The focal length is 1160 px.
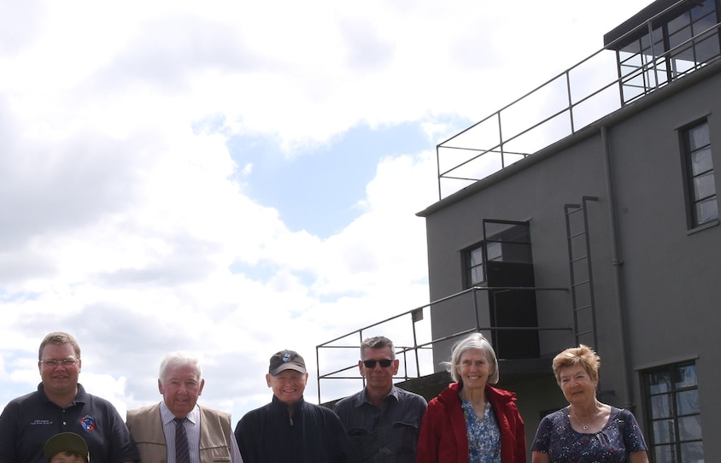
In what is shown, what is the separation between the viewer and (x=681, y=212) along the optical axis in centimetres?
1704

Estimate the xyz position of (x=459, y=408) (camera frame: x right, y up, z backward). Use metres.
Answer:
(0.52, -0.96, -6.33)

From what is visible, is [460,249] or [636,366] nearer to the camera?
[636,366]

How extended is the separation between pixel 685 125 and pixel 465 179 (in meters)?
5.30

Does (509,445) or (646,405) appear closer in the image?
(509,445)

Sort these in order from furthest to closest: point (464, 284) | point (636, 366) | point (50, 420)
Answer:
point (464, 284) > point (636, 366) > point (50, 420)

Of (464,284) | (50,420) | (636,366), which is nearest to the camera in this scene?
(50,420)

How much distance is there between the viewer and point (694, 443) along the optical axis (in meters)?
16.7

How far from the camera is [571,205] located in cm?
1879

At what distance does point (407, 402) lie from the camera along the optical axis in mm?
6784

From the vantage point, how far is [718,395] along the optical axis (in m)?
16.1

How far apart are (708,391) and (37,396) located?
1232 cm

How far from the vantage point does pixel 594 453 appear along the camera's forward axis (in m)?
6.32

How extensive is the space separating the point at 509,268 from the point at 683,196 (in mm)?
3363

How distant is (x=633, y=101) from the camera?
17889 mm

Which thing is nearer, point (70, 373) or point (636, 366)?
point (70, 373)

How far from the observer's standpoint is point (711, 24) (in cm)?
1911

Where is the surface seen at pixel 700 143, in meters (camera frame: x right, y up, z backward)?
(4.65, 1.19, -17.04)

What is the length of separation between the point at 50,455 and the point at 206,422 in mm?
959

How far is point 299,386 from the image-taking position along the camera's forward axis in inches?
253

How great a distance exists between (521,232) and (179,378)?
47.0ft

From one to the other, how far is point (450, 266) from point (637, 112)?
4.87 meters

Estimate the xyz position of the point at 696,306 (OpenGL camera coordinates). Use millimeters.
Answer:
(4507, -1039, -16540)
